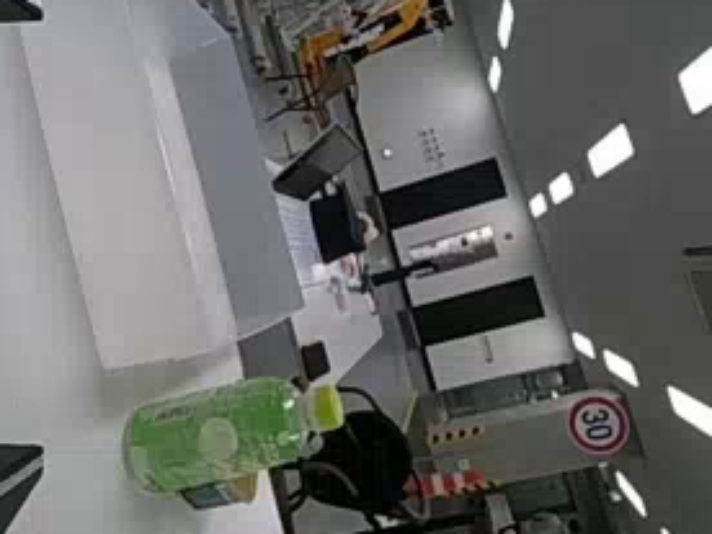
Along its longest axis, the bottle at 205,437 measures 16 cm.
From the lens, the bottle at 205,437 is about 38 cm away.
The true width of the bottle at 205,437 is 6 cm.
